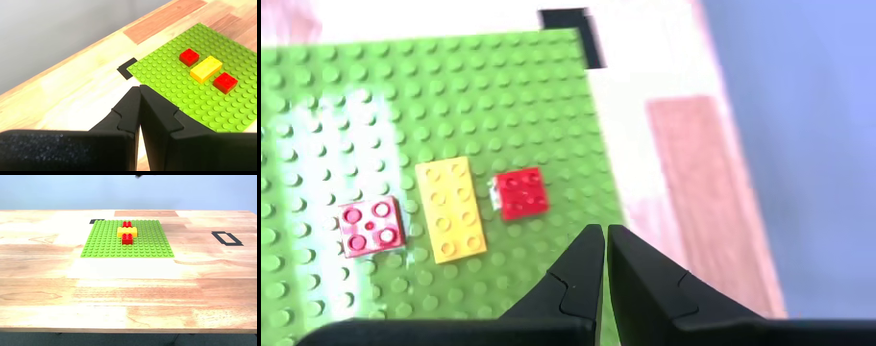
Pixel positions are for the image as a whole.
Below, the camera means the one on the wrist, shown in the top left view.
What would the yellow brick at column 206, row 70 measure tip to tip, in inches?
3 in.
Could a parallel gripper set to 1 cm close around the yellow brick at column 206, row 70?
Nope.
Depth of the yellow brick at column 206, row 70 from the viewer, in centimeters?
41 cm.
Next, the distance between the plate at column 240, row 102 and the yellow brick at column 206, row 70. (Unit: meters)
0.09 m.
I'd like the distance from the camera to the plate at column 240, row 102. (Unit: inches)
15 in.
